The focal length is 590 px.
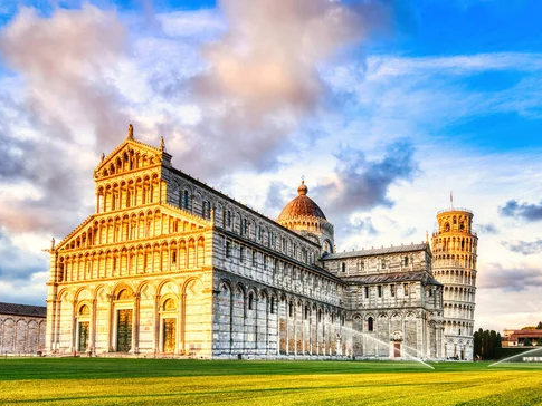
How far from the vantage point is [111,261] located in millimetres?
59114

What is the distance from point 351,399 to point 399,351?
6936 cm

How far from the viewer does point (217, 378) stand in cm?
2068

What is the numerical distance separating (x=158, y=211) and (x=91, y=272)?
10.6m

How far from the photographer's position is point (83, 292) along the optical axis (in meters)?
60.8

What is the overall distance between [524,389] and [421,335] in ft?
210

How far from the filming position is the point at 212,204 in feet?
210

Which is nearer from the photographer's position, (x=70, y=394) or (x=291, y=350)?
(x=70, y=394)

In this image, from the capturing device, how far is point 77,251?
61.8 m

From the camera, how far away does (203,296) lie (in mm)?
52048

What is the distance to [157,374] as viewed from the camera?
910 inches

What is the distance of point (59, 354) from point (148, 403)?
52294mm

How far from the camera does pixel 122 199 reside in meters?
59.7

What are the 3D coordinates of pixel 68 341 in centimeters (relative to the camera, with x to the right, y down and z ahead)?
(-2056, 1417, 6088)

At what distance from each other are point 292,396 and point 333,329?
66283 millimetres

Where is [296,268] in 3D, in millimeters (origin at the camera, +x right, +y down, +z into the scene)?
(3026, 7689, 69154)

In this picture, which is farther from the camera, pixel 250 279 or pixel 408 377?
pixel 250 279

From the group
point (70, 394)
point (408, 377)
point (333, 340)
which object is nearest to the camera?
point (70, 394)

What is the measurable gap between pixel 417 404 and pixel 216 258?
4075cm

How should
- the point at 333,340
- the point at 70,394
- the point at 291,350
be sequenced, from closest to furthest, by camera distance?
the point at 70,394, the point at 291,350, the point at 333,340

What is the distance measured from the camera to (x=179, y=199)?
2331 inches

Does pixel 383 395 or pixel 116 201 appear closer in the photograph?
pixel 383 395

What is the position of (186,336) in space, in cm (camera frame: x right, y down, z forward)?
(-748, 1179, 5232)
